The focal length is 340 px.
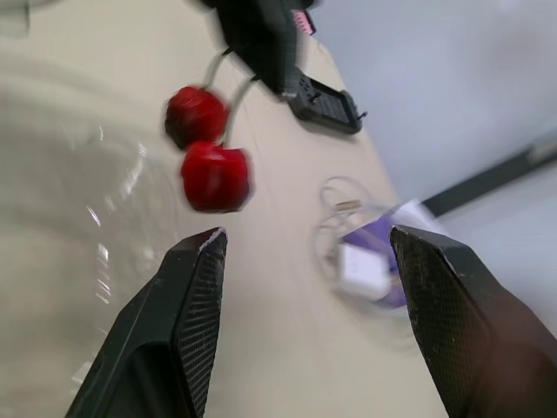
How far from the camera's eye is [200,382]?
7.0 centimetres

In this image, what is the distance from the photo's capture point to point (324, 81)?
75.4 centimetres

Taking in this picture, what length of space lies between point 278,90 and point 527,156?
75.2cm

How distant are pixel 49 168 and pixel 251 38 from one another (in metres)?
0.19

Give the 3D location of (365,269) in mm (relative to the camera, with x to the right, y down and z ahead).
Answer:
(104, 71, 415)

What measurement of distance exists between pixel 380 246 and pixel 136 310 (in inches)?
15.95

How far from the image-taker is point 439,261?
7.2 cm

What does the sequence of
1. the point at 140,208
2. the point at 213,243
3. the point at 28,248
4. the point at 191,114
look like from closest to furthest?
1. the point at 213,243
2. the point at 191,114
3. the point at 28,248
4. the point at 140,208

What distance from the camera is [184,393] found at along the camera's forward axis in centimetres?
6.3

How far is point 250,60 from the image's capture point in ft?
0.48

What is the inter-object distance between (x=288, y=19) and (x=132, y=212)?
0.20m

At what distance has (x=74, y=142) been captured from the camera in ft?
0.85

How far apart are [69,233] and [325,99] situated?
49.6 cm

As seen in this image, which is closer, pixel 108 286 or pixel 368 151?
pixel 108 286

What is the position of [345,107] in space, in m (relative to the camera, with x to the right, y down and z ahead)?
(0.127, -0.205, 0.669)

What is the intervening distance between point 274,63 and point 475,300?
0.11 meters

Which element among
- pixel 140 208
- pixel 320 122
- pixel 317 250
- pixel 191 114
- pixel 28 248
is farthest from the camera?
pixel 320 122

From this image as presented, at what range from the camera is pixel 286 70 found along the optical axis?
131 millimetres

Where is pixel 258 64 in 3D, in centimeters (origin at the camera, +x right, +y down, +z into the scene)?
(-1.0, -6.1, 14.2)

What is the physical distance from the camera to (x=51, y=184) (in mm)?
234

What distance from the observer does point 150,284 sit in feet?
0.22

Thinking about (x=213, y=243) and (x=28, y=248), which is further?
(x=28, y=248)
